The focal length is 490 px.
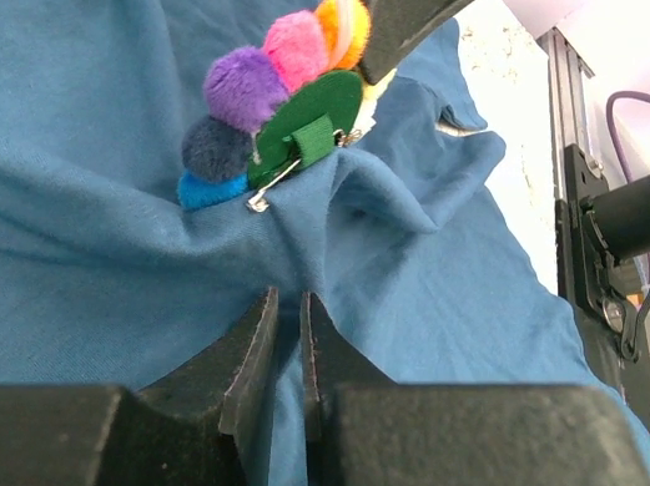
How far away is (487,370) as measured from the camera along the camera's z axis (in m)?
0.269

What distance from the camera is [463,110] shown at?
1.218 feet

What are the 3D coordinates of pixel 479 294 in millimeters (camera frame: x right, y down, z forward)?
(92, 31, 294)

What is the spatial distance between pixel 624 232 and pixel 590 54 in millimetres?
324

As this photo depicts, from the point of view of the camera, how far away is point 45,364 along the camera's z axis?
133 millimetres

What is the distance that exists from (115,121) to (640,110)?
71.7cm

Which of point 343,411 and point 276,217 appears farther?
point 276,217

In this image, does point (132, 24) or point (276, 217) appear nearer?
point (276, 217)

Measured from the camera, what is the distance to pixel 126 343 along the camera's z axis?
14.9 cm

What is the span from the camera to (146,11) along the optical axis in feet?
0.658

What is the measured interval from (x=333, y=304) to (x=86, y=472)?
17.9 centimetres

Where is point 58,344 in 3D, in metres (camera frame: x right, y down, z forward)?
(-0.076, 0.029, 0.137)

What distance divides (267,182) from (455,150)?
0.193 m

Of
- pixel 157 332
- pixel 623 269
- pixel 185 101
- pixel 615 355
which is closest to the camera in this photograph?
pixel 157 332

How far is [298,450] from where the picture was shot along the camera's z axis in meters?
0.173

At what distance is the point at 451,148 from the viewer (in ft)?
0.981

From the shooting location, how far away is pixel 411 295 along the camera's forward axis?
248 millimetres

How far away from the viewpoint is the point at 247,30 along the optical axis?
9.37 inches

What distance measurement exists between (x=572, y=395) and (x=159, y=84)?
0.188 m

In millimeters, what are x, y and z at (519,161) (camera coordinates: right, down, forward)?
(163, -69, 413)

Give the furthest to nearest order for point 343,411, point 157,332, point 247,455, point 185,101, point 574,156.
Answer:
point 574,156, point 185,101, point 157,332, point 247,455, point 343,411

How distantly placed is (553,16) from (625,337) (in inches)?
15.99
